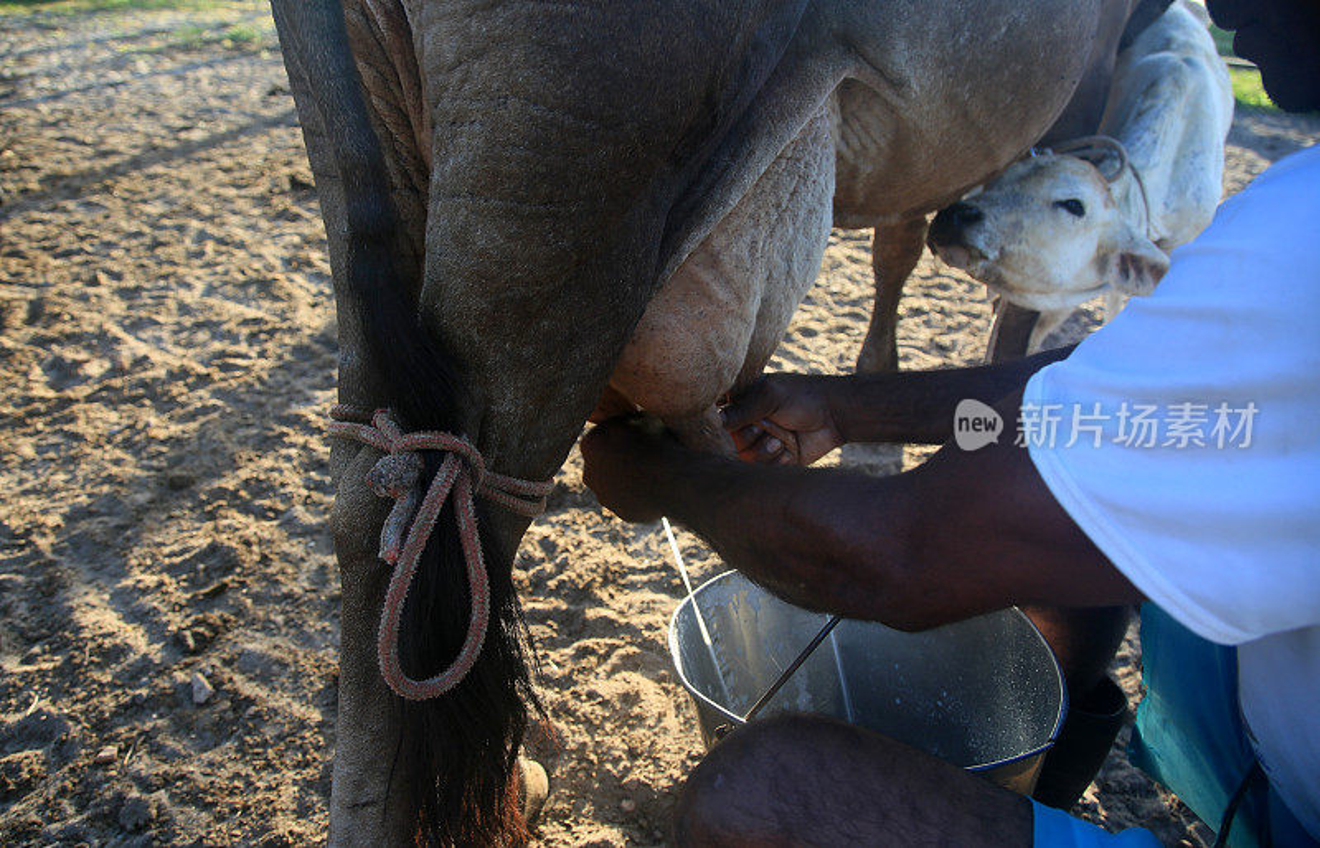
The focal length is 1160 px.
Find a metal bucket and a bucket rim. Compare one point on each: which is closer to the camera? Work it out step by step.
Metal bucket: pixel (878, 677), depth ≈ 103.5 cm
Bucket rim: pixel (862, 621), depth ≈ 78.6 cm
Compare the depths: 78.6 < 103.5
Answer: bucket rim
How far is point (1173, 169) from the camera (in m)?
1.289
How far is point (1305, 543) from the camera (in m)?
0.564
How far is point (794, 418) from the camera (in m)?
1.015
